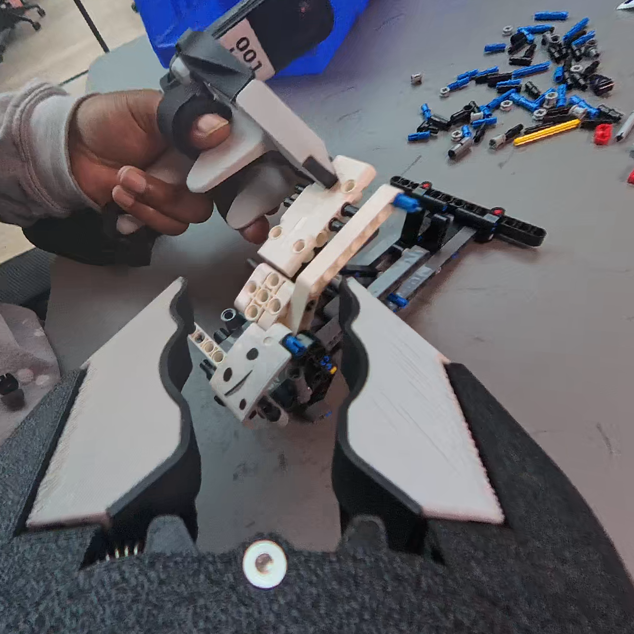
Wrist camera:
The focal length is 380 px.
[request] What distance separates the surface at x=598, y=414 from the camera, in millimeters? Number only.
[reply] 190
[request] Work out how far the surface at x=512, y=368 is from the camera's viewpoint. Use millimeters. Number only.
[reply] 208
[request] Need to know the nearer one: the surface at x=475, y=420 or the surface at x=330, y=226.
[reply] surface at x=475, y=420
[request] Is the surface at x=430, y=538 out past 30 mm from the camera? Write 1 for yes and 0 for no.
[reply] 1
[request] Looking at this photo, what's the depth of the surface at x=285, y=365, in millimeters? Number only.
[reply] 152
[request] how far away is the surface at x=299, y=140 from the camera in this shot
Use millimeters. Number only.
[reply] 166
